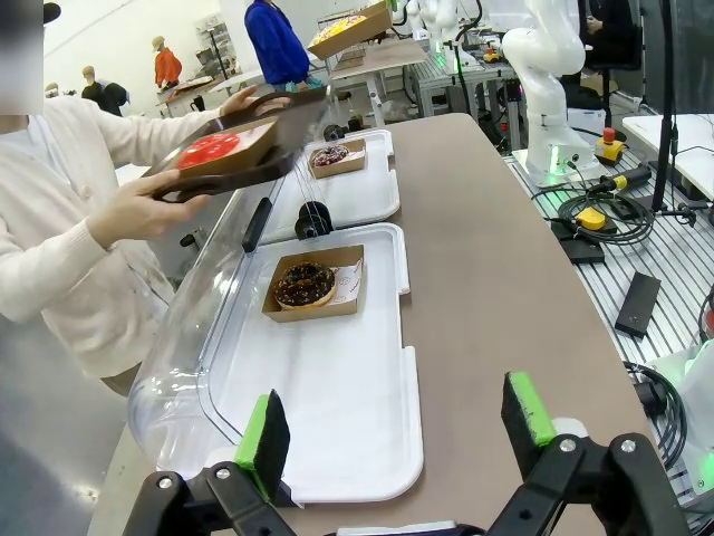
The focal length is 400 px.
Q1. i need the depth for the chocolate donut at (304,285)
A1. The chocolate donut at (304,285) has a depth from the camera of 0.591 m.

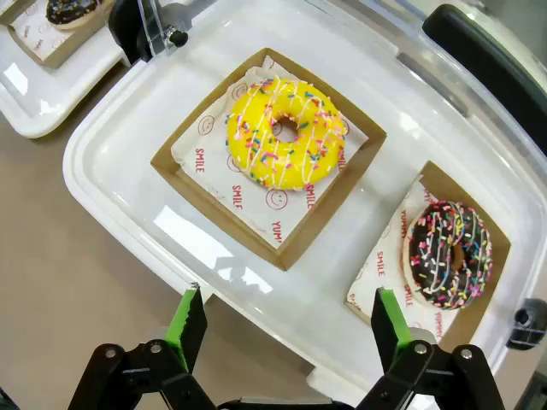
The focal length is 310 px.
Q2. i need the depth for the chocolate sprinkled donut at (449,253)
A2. The chocolate sprinkled donut at (449,253) has a depth from the camera of 0.224 m.

